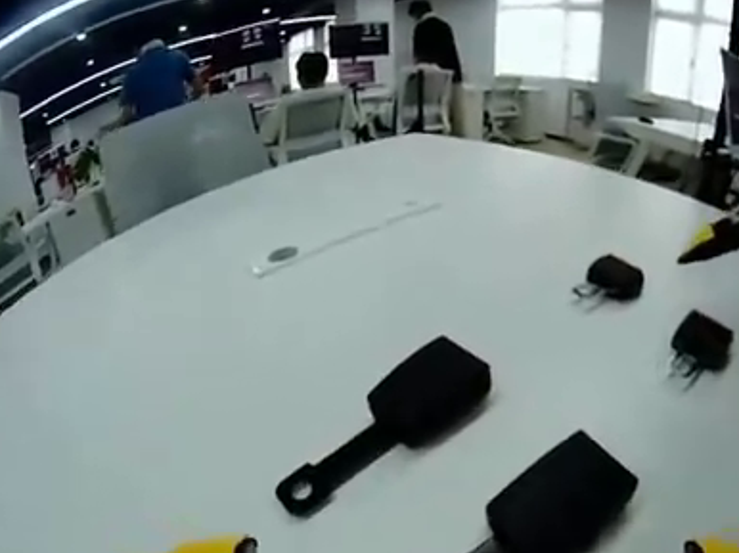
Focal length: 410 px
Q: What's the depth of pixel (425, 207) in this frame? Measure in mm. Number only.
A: 599
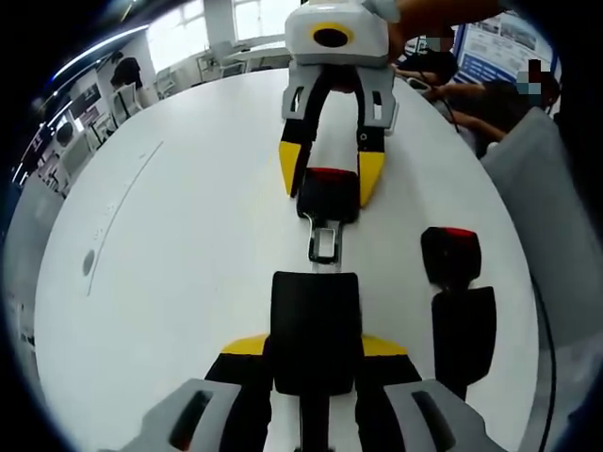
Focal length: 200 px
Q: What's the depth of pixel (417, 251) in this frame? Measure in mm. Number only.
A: 153
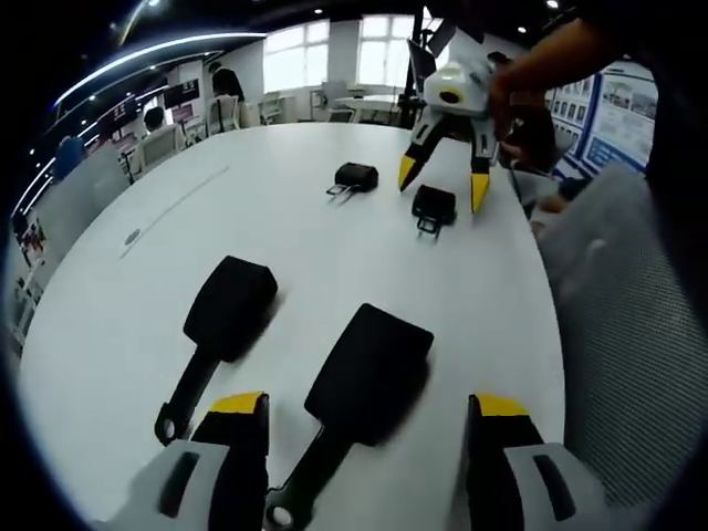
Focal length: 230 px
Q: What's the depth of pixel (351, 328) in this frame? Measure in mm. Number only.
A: 131
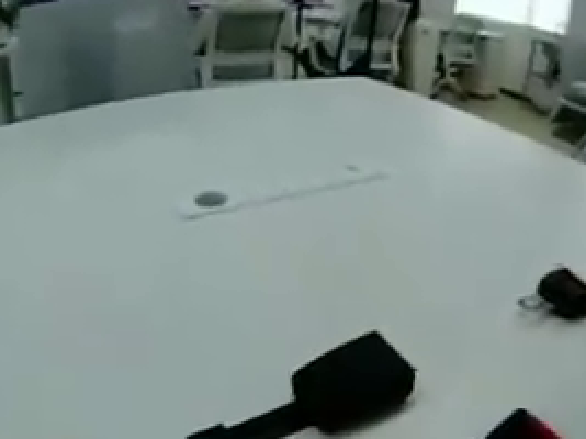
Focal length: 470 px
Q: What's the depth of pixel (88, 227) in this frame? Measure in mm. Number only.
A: 492
